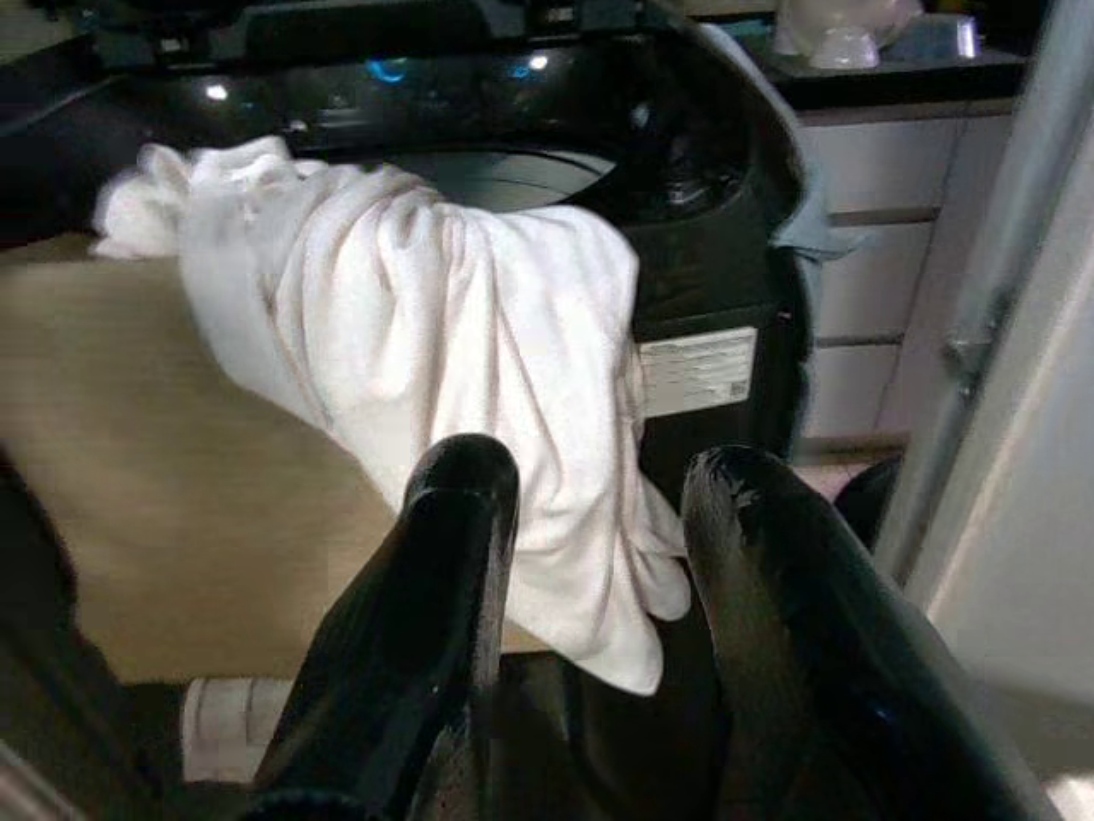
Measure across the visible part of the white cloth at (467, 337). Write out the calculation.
Physical size ≈ 16.1 cm
Endpoints: (359, 463), (578, 209)
Apparent size = sqrt((578 - 359)^2 + (463 - 209)^2) = 335 px
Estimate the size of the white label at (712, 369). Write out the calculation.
Physical size ≈ 6.0 cm
Endpoints: (645, 380), (753, 363)
Apparent size = sqrt((753 - 645)^2 + (380 - 363)^2) = 109 px
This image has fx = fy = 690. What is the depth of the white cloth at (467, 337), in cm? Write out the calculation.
Distance from the camera = focal length * physical size / apparent size = 690 * 16.1 / 335 = 33.2 cm
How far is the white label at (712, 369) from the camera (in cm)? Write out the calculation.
Distance from the camera = focal length * physical size / apparent size = 690 * 6.0 / 109 = 38.0 cm
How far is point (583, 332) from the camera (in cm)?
32.3
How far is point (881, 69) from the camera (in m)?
0.84
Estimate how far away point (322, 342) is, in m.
0.31
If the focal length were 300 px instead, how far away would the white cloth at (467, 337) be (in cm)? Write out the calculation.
Distance from the camera = focal length * physical size / apparent size = 300 * 16.1 / 335 = 14.4 cm
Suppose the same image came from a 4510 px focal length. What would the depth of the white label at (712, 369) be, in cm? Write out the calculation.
Distance from the camera = focal length * physical size / apparent size = 4510 * 6.0 / 109 = 248.3 cm
